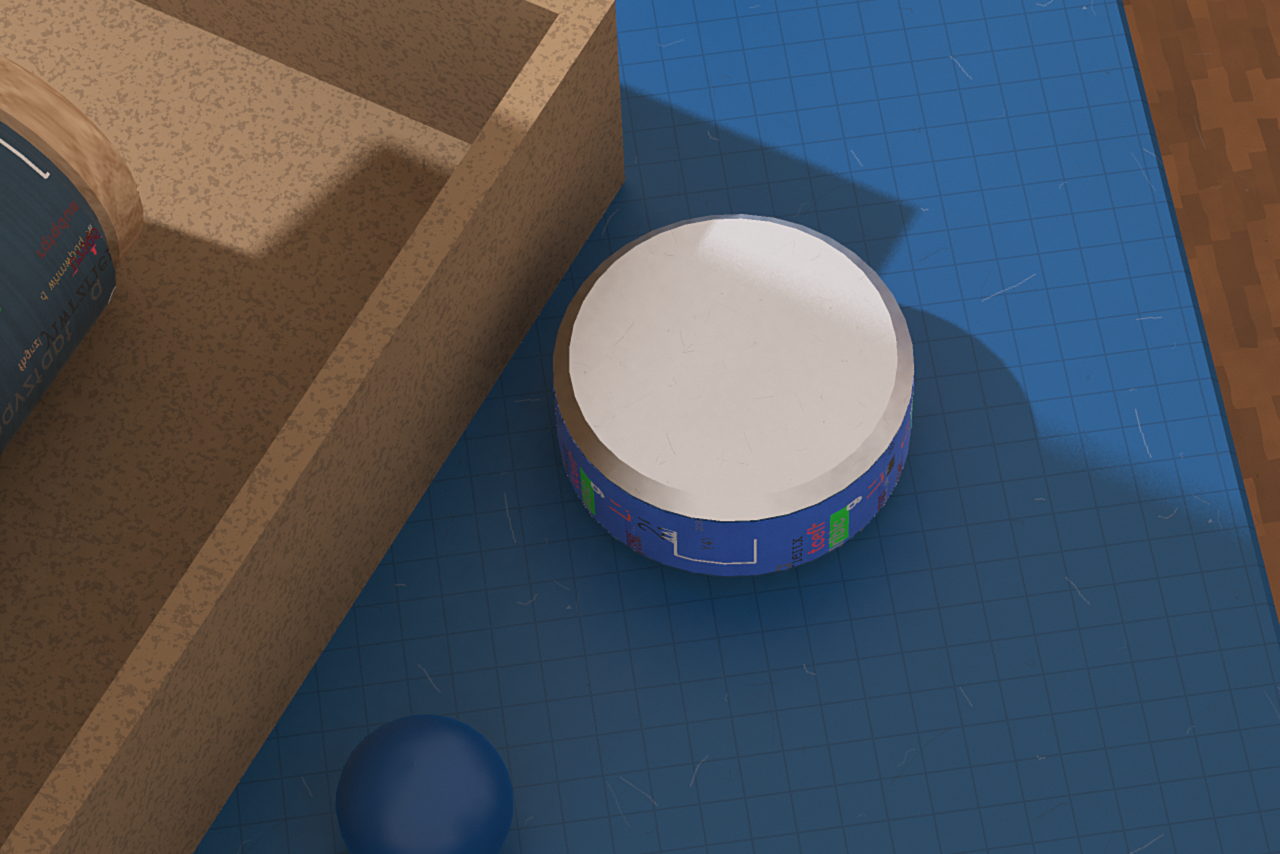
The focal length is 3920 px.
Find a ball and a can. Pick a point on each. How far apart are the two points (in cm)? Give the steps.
Ball: pixel (424, 790), depth ≈ 85.9 cm
Can: pixel (733, 395), depth ≈ 91.3 cm
Difference across the image ≈ 11.1 cm
Depth difference = 91.3 - 85.9 = 5.4 cm
Total distance = √(difference across the image² + depth difference²) = √(11.1² + 5.4²) = 12.3 cm
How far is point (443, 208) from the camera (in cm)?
89.4
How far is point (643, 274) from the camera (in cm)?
93.1
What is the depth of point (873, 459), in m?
0.907
